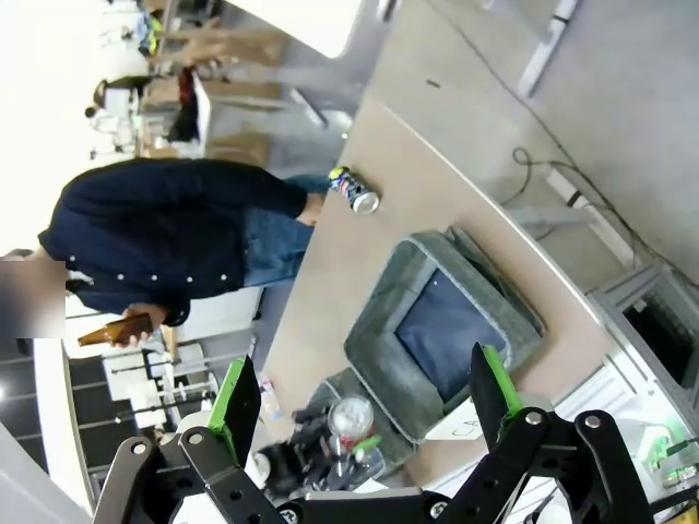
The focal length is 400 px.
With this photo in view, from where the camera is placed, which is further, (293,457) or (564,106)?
(564,106)

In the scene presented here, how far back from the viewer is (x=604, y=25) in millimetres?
934

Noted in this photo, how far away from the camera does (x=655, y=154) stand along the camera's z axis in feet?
2.989

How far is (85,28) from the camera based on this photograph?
10.285 ft

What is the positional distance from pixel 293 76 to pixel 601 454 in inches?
114.85

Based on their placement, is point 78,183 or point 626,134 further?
point 626,134

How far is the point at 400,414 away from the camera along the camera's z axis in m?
0.637

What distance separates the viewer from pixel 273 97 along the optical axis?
2662 mm

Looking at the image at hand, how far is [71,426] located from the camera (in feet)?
14.637

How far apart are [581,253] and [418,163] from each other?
2.699 feet

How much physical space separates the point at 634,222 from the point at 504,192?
1.712 feet

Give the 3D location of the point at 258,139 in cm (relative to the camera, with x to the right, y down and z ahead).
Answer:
(-64.4, -91.2, 265.5)

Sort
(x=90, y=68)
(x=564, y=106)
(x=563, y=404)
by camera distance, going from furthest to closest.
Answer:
(x=90, y=68)
(x=564, y=106)
(x=563, y=404)

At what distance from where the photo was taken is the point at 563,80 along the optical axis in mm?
1121

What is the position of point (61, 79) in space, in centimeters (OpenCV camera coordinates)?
(-328.5, -216.3, 329.8)

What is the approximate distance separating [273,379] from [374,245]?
716mm

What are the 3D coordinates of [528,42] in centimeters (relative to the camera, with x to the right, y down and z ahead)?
(65.3, -83.1, 119.0)

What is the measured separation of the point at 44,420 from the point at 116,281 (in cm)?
558.7

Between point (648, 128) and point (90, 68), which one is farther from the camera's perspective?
point (90, 68)

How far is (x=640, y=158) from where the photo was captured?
37.70 inches

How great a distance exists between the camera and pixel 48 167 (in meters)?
3.771

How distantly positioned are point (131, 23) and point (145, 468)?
16.438 ft

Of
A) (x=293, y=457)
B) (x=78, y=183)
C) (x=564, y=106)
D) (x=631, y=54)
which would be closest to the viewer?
(x=293, y=457)
